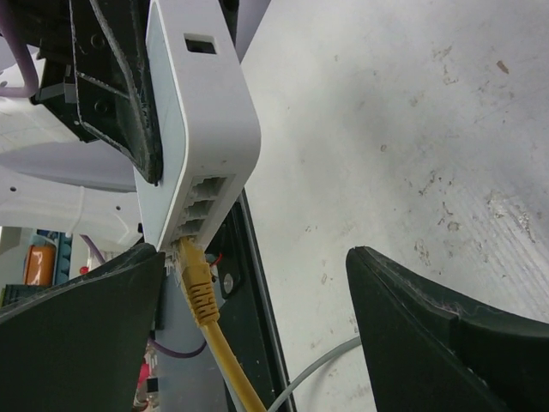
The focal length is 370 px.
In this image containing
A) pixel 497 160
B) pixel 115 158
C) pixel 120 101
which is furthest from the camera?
pixel 115 158

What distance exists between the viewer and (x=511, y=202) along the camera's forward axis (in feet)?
0.789

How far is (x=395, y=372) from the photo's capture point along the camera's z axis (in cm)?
10.0

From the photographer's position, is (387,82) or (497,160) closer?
(497,160)

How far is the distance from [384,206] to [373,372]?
0.749ft

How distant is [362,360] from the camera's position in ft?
1.089

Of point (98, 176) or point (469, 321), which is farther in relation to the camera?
point (98, 176)

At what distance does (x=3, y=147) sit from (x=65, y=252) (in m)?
2.641

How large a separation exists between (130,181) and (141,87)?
2.434ft

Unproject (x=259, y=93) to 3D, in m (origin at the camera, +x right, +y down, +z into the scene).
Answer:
(-0.023, -0.172, 0.571)

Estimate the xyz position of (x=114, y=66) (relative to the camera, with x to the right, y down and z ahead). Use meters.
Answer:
(-0.073, -0.064, 0.167)

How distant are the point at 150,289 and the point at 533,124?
0.243 m

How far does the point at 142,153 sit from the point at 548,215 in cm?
22.8

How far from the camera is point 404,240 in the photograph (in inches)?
12.17

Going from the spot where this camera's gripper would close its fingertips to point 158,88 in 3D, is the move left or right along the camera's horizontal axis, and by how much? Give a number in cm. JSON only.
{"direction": "left", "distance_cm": 3.2}

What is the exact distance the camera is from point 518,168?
0.240 meters

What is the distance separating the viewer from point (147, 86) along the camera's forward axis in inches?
5.29

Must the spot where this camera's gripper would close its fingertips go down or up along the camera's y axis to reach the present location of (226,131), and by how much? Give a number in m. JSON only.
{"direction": "up", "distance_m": 0.039}

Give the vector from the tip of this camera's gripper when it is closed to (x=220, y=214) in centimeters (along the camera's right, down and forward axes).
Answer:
(-1.1, -1.5, -1.3)

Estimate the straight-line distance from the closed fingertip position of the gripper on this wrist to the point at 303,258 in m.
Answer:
0.282

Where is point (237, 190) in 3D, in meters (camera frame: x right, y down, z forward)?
(-0.013, -0.005, 0.125)

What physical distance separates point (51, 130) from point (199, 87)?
0.258 meters

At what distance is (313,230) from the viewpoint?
416 mm

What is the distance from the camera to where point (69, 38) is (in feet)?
0.808

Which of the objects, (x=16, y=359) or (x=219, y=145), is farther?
(x=219, y=145)

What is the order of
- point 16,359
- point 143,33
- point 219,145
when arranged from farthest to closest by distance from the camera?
point 143,33, point 219,145, point 16,359

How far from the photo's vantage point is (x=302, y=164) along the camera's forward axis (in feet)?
1.474
